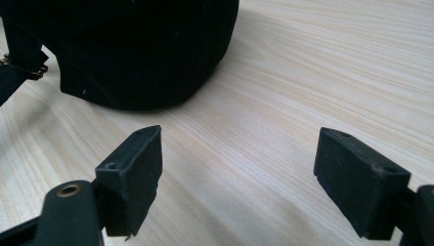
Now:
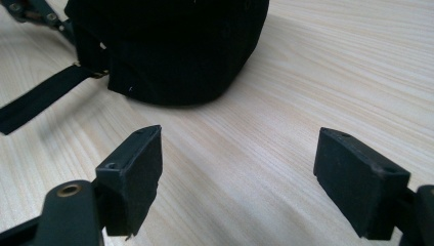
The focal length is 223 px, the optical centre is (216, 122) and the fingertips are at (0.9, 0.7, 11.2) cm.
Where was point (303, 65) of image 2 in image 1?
[279, 63]
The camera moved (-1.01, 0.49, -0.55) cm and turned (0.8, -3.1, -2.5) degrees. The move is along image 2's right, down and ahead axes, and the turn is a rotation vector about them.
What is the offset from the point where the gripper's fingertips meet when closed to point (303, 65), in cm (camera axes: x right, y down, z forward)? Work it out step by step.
Match in image 1: (279, 63)
Lens distortion: small
Without the rotation = (279, 63) rotated by (-0.8, 3.1, 2.5) degrees = (294, 68)
Shift in x = 294 - 303 = -9 px, too small to triangulate
Depth by eye ≈ 20.4 cm
Right of the camera = (x - centre x) * depth / focal length = (303 - 216) * 20.4 / 223 = 8.0 cm
Down from the camera = (y - centre y) * depth / focal length = (65 - 122) * 20.4 / 223 = -5.2 cm
From the fingertips = (right, down, depth) - fingertips = (8.0, -5.2, 20.4) - (0.9, 0.7, 11.2) = (7.1, -5.9, 9.2) cm
Would the fingertips close on that exact spot? no
